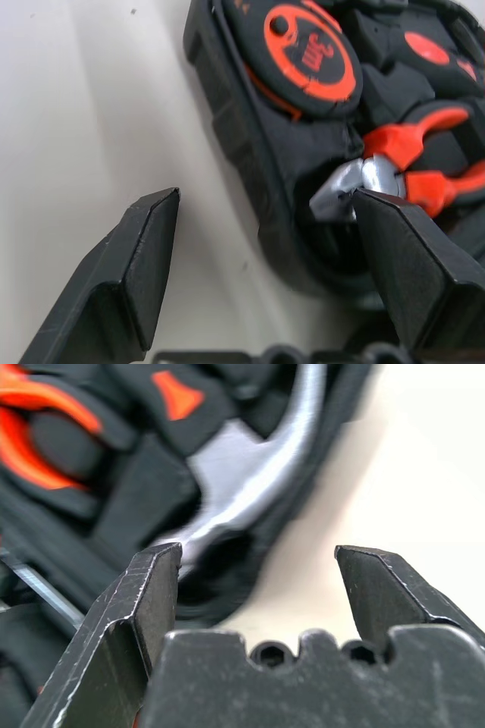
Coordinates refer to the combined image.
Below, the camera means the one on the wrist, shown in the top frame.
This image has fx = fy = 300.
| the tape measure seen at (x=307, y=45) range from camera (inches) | 5 |
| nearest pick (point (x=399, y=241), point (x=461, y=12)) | point (x=399, y=241) |
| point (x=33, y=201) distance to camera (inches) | 3 |
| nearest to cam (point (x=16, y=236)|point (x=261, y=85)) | point (x=16, y=236) |
